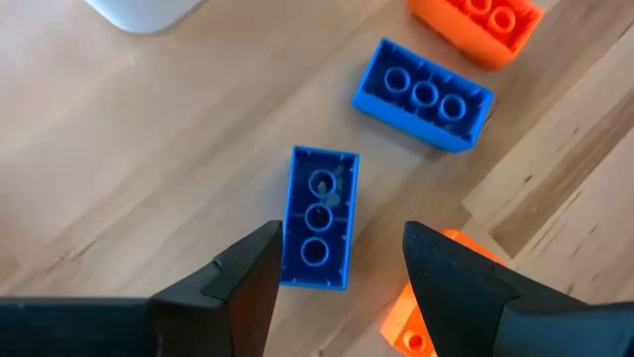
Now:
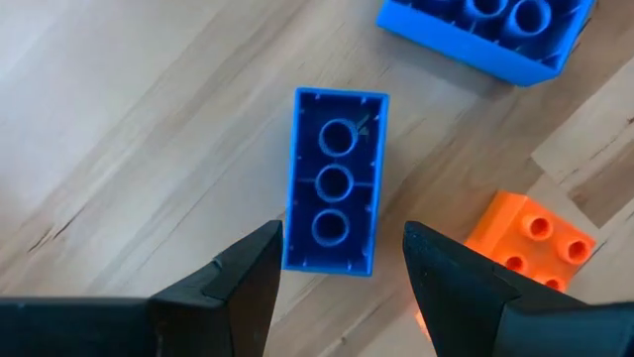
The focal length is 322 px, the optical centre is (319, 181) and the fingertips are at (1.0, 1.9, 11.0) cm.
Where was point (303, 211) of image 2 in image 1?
[294, 238]
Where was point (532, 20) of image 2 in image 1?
[454, 110]
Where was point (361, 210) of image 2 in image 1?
[338, 239]
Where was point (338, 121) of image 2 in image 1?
[323, 171]
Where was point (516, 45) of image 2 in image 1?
[445, 125]
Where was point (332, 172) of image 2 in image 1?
[317, 209]
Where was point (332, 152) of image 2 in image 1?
[317, 194]
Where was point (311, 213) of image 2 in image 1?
[300, 240]
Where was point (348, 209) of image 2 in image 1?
[328, 238]
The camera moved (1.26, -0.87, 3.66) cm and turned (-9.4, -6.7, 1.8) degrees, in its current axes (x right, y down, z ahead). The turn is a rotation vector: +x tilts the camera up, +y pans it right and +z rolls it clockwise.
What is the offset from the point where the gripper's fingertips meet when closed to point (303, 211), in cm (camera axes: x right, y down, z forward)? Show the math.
In image 1: (294, 238)
Lens distortion: small
With the camera's turn undone = (294, 238) rotated by (9.4, 6.7, -1.8) degrees = (333, 185)
Shift in x = 333 − 303 = 30 px
Pixels from centre = 333 − 319 = 14 px
Depth = (focal length × move right − pixels from centre × move ahead) / shift = (322 × 1.26 − 14 × 3.66) / 30 = (405.72 − 51.24) / 30 = 354.48 / 30 = 11.8 cm
Right of the camera = (x − centre x) × depth / focal length = (303 − 319) × 11.8 / 322 = -0.6 cm
Down from the camera = (y − centre y) × depth / focal length = (211 − 181) × 11.8 / 322 = 1.1 cm
Offset = (right, down, depth) − fingertips = (-0.6, 1.1, 11.8) − (1.0, 1.9, 11.0) = (-1.6, -0.8, 0.8) cm
Between the fingers? maybe
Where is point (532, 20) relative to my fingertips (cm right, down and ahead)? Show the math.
In image 1: (454, 110)
Lens distortion: small
With the camera's turn undone = (454, 110) rotated by (9.4, 6.7, -1.8) degrees = (506, 40)
Shift in x = 506 − 532 = -26 px
Pixels from centre = 506 − 319 = 187 px
Depth = (focal length × move right − pixels from centre × move ahead) / shift = (322 × 1.26 − 187 × 3.66) / (-26) = (405.72 − 684.42) / (-26) = -278.7 / (-26) = 10.7 cm
Right of the camera = (x − centre x) × depth / focal length = (532 − 319) × 10.7 / 322 = 7.1 cm
Down from the camera = (y − centre y) × depth / focal length = (20 − 181) × 10.7 / 322 = -5.3 cm
Offset = (right, down, depth) − fingertips = (7.1, -5.3, 10.7) − (1.0, 1.9, 11.0) = (6.1, -7.2, -0.3) cm
Between the fingers? no
